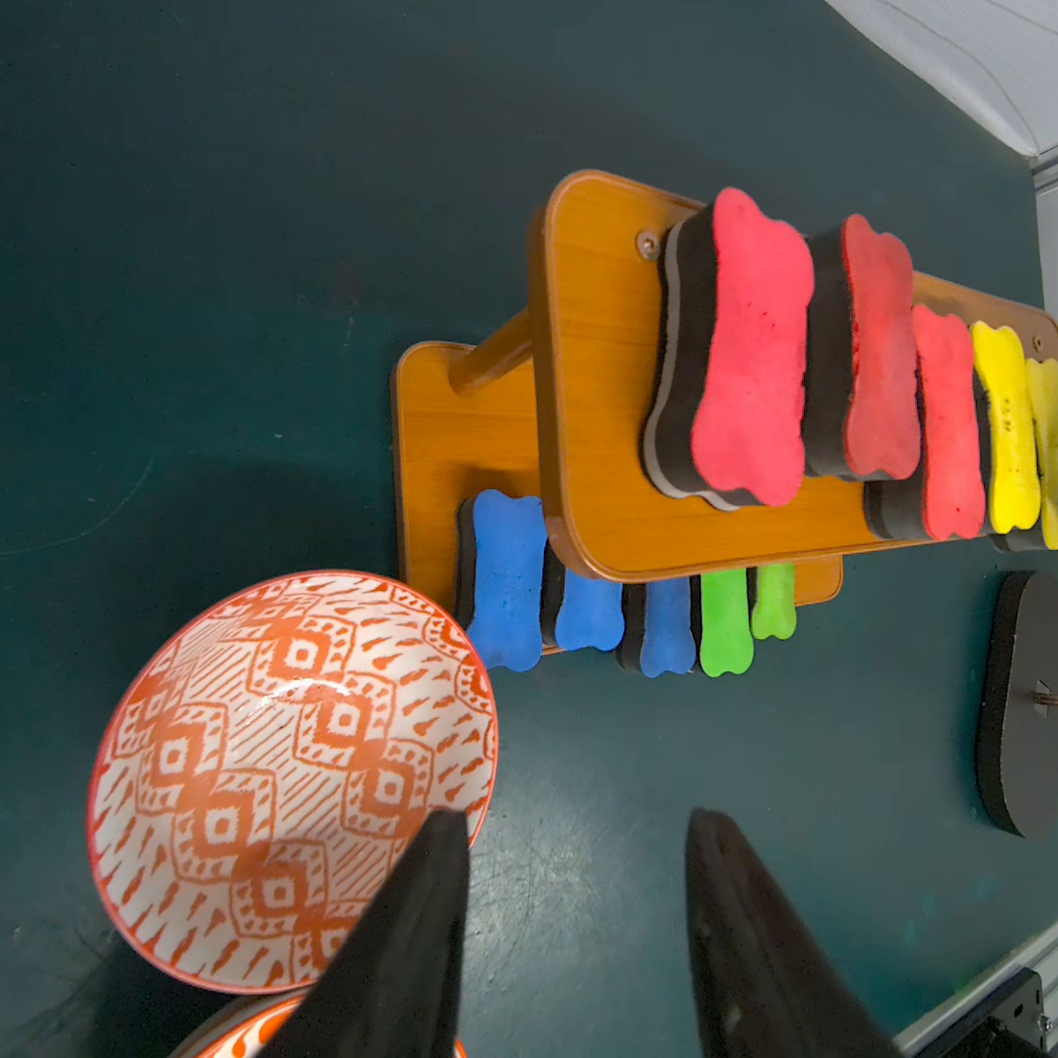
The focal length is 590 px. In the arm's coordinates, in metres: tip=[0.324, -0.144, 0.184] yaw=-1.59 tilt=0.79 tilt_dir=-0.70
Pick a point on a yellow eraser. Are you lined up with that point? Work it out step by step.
Yellow eraser: at (1015, 487)
Going straight down, the gripper lands at: (359, 698)
Gap right in the picture ≈ 0.183 m
Gap up in the picture ≈ 0.070 m
Picture right, in the arm's axes = (cos(yaw), sin(yaw)) = (cos(-1.59), sin(-1.59)) = (-0.019, -1.000)
Picture up, in the arm's axes = (-sin(yaw), cos(yaw)) = (1.000, -0.019)
Move = gap right * picture right + gap up * picture up = 0.183 * (-0.019, -1.000) + 0.070 * (1.000, -0.019) = (0.067, -0.184) m
New position = tip + move = (0.324, -0.144) + (0.067, -0.184) = (0.391, -0.328) m
Distance to move = sqrt(0.067^2 + (-0.184)^2) = 0.196 m
Lined up (within 0.02 m)? 0.196 >= 0.02, so no
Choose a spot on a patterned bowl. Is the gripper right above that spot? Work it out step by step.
Patterned bowl: at (303, 721)
Going straight down, the gripper lands at: (359, 698)
Gap right in the picture ≈ -0.019 m
Gap up in the picture ≈ -0.007 m
Picture right, in the arm's axes = (cos(yaw), sin(yaw)) = (cos(-1.59), sin(-1.59)) = (-0.019, -1.000)
Picture up, in the arm's axes = (-sin(yaw), cos(yaw)) = (1.000, -0.019)
Move = gap right * picture right + gap up * picture up = -0.019 * (-0.019, -1.000) + (-0.007) * (1.000, -0.019) = (-0.007, 0.019) m
New position = tip + move = (0.324, -0.144) + (-0.007, 0.019) = (0.317, -0.125) m
Distance to move = sqrt((-0.007)^2 + 0.019^2) = 0.02025 m
Lined up (within 0.02 m)? 0.02025 >= 0.02, so no
